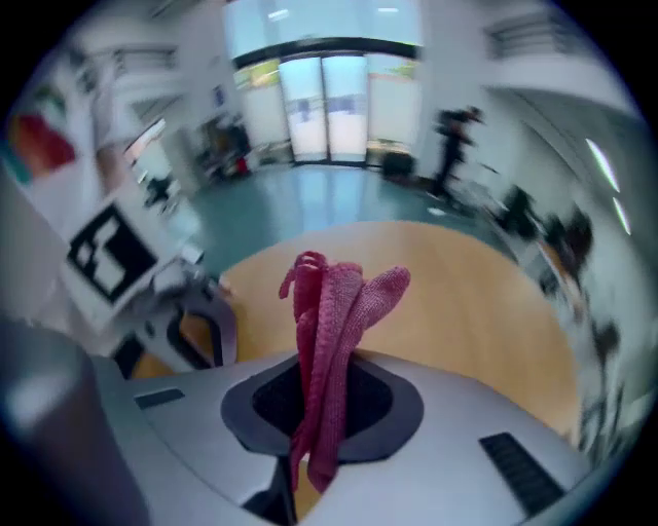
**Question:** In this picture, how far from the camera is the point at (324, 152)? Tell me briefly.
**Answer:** Approximately 9.5 feet.

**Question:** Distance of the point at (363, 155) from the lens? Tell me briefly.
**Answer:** Somewhere near 9.4 feet.

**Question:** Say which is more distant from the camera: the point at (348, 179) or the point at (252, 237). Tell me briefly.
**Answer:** The point at (348, 179) is more distant.

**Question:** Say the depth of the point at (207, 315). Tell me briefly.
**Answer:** I'd estimate 0.4 feet.

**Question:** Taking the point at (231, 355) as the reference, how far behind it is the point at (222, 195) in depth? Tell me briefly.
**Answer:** 7.9 feet farther.

